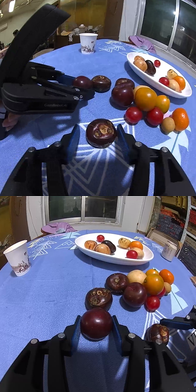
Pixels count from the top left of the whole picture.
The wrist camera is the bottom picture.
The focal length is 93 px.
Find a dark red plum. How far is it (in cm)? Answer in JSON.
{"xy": [96, 323], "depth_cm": 9.4}
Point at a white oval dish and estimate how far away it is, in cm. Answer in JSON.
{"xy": [117, 259], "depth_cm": 18.2}
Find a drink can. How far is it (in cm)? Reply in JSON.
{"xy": [169, 251], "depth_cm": 27.8}
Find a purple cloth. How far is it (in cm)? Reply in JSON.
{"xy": [58, 227], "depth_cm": 76.3}
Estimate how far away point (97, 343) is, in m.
0.108
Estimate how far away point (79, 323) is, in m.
0.104
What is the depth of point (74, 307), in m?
0.141
